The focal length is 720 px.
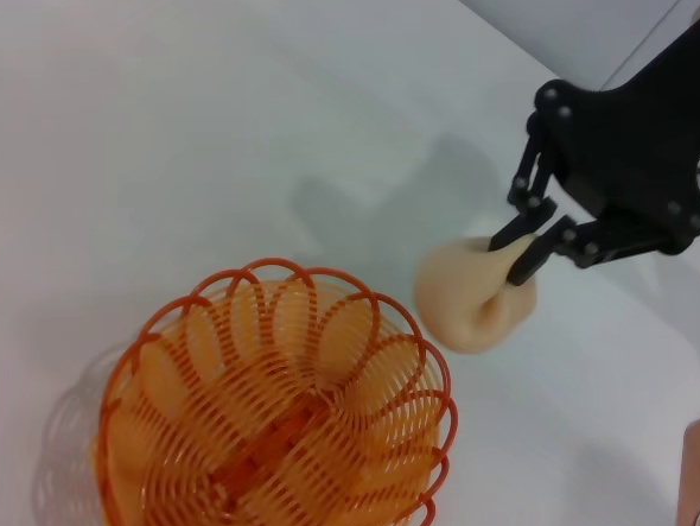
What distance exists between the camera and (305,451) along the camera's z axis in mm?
342

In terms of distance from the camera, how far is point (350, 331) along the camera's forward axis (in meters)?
0.395

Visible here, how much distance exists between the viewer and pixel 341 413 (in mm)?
369

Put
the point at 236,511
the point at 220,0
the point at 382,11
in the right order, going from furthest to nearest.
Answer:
the point at 382,11 → the point at 220,0 → the point at 236,511

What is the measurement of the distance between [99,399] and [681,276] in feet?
1.871

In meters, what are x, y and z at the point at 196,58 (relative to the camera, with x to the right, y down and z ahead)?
(-0.109, -0.145, 0.514)

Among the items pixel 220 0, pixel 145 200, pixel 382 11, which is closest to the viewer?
pixel 145 200

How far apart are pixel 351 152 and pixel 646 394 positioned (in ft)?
0.915

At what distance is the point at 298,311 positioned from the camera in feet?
1.282

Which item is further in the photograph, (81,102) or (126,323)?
(81,102)

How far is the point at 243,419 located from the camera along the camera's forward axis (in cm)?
33.9

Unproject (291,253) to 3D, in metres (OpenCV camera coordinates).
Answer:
(-0.035, -0.006, 0.434)

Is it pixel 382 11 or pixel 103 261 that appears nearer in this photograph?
pixel 103 261

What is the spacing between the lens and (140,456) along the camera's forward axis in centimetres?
29.9

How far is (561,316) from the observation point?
54.3 centimetres

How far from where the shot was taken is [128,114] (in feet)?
1.441

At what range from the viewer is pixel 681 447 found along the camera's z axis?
518 millimetres

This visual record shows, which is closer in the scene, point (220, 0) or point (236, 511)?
point (236, 511)

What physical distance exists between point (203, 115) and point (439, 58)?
1.099 feet

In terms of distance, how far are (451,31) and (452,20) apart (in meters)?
0.031

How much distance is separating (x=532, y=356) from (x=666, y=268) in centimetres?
26.6

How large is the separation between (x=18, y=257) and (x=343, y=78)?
342mm

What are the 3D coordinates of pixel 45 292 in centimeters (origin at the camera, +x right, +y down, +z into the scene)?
(-14.0, 1.4, 33.3)
